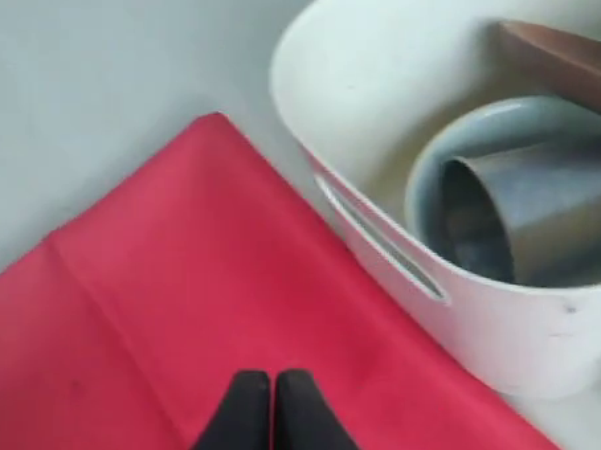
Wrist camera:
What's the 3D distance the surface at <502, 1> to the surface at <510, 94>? 68 millimeters
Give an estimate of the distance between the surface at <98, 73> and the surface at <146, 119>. 77 millimeters
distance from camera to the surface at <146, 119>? 492 millimeters
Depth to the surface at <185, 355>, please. 373 millimeters
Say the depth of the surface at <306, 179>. 426 millimeters
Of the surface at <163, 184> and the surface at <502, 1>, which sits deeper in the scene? The surface at <163, 184>
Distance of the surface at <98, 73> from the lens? 532 millimeters
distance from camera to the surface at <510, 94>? 415 millimeters
